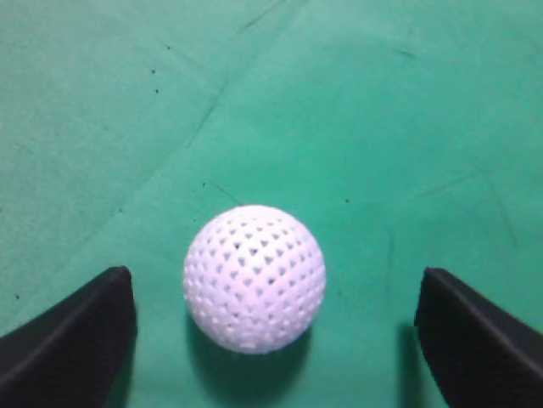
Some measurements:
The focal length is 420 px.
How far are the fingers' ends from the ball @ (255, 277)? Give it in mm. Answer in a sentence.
Measured at the fingertips, my distance to the ball @ (255, 277) is 24 millimetres.

